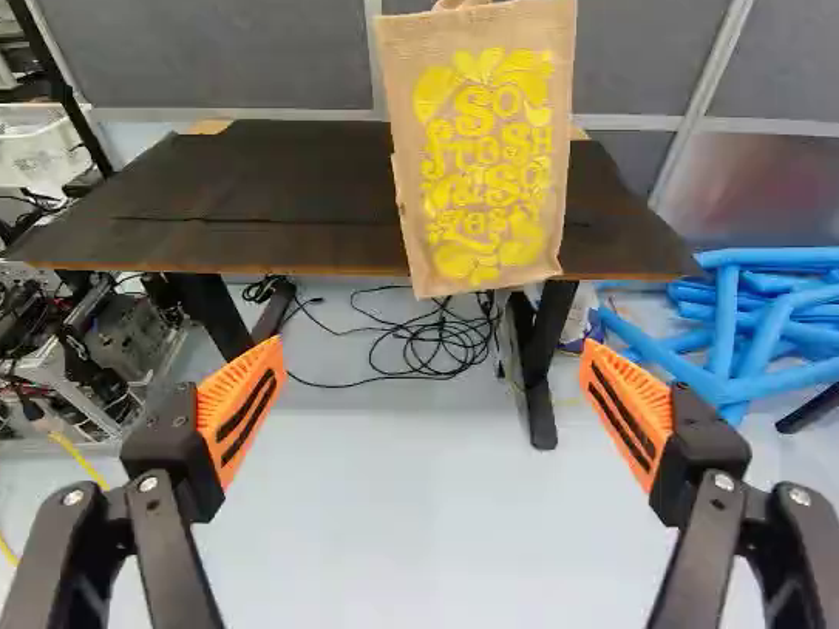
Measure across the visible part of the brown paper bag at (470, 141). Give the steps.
Actual span ≈ 21.2 cm
Opposite edges: (394, 151), (568, 130)
Span in the image = √((568 - 394)² + (151 - 130)²) = 175 px
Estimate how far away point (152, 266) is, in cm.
56.1
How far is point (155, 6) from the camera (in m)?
0.87
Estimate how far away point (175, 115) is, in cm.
105.2
